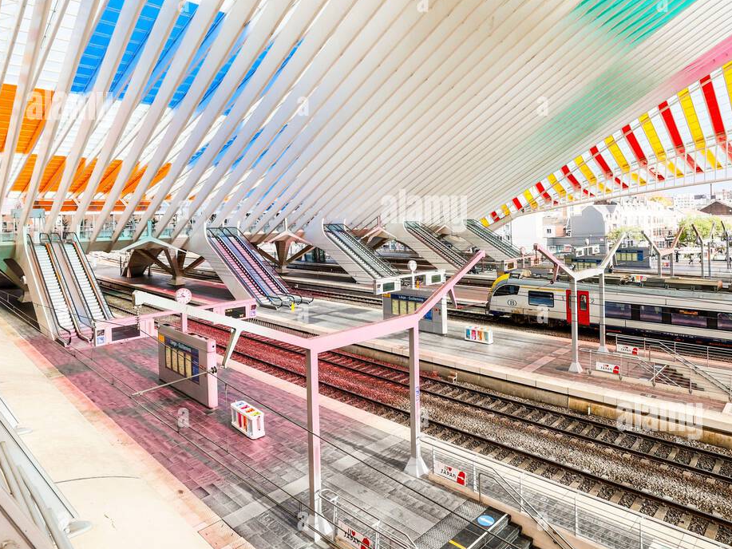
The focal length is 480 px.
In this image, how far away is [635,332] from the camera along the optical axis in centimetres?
1603

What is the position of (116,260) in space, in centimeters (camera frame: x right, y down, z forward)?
(-2864, -185, 5990)

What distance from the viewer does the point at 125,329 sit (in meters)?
19.5

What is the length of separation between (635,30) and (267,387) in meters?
17.5

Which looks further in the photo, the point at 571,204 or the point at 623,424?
the point at 571,204

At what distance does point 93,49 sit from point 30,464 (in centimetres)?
1643

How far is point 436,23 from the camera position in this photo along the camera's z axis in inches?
514

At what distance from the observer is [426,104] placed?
1663 cm

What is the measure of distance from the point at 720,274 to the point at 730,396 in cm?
2100

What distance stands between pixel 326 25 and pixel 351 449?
10593 mm

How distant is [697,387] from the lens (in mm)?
10930

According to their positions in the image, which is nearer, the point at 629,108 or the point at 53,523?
the point at 53,523

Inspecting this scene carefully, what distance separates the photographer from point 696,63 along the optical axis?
2036 cm

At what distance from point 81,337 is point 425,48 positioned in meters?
15.0

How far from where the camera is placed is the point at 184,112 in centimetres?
1490

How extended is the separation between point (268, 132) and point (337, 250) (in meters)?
12.1

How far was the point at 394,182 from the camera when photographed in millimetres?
23367

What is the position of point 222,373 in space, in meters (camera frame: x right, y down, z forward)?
(-3.65, 2.52, 13.17)

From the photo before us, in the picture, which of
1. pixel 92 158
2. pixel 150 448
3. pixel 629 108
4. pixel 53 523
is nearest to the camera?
pixel 53 523

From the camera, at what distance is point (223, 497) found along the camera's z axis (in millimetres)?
7560

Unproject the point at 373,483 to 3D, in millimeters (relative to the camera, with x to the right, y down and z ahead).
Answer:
(168, 3214, 7608)

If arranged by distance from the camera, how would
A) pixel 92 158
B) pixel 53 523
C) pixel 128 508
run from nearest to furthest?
1. pixel 53 523
2. pixel 128 508
3. pixel 92 158

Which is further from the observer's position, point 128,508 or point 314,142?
point 314,142
